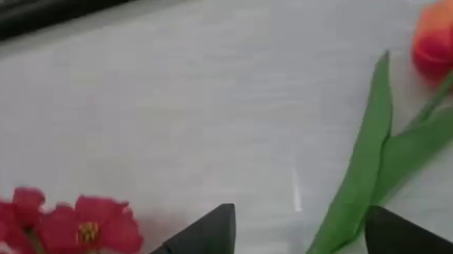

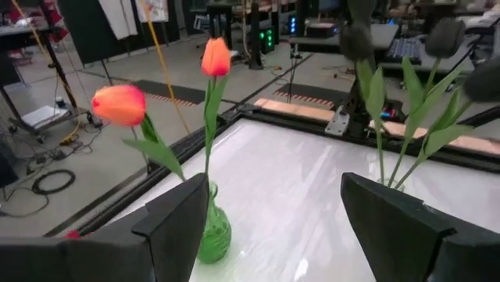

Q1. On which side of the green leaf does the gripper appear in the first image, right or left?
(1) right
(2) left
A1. 2

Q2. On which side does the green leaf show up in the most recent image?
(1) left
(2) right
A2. 2

